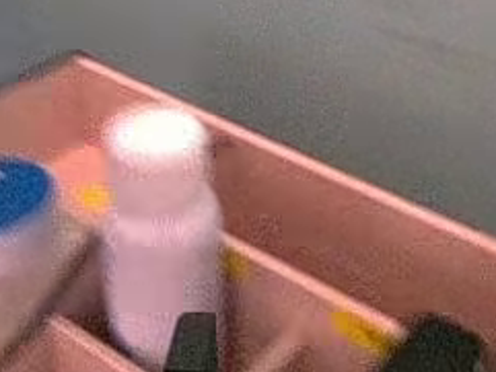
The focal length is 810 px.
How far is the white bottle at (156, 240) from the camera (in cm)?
28.8
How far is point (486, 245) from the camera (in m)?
0.32
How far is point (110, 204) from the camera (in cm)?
28.8
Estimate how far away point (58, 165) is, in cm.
43.9
